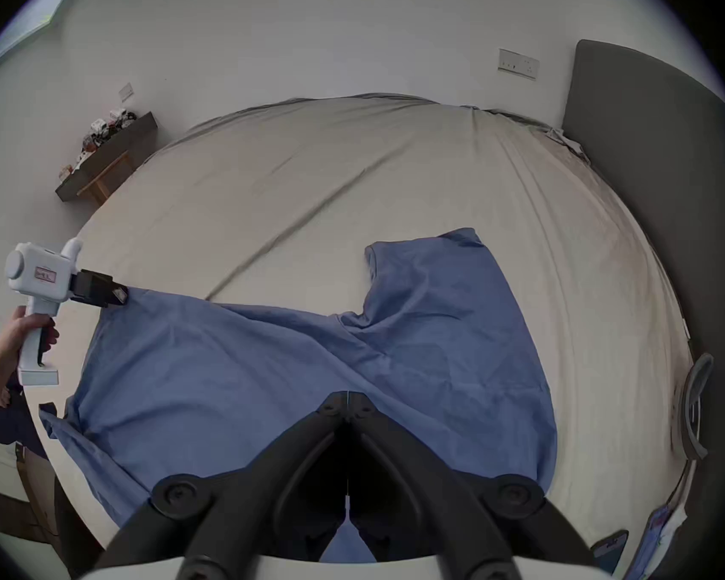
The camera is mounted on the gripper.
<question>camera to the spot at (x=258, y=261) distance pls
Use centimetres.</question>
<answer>Approx. 30.3 cm.</answer>
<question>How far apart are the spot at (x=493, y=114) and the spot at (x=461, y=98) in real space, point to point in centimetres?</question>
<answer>Approx. 15.4 cm.</answer>
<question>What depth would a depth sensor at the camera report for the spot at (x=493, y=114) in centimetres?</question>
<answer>Approx. 73.6 cm.</answer>
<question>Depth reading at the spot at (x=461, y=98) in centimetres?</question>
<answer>Approx. 77.3 cm.</answer>
